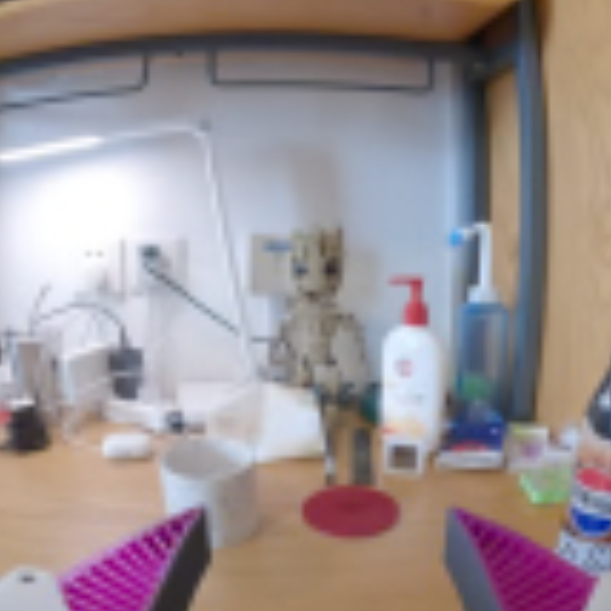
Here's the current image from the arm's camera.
How much distance separates the camera from the round dark-red coaster at column 351, row 511? Tell me briefly. -> Roughly 427 millimeters.
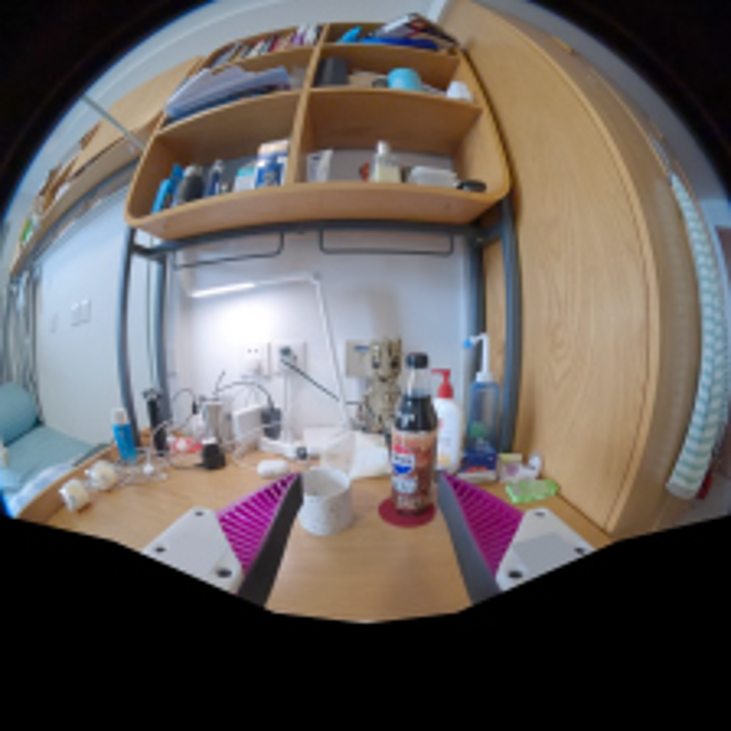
How much distance separates the camera from pixel column 363, row 429? Tell me briefly. -> Roughly 623 millimeters.
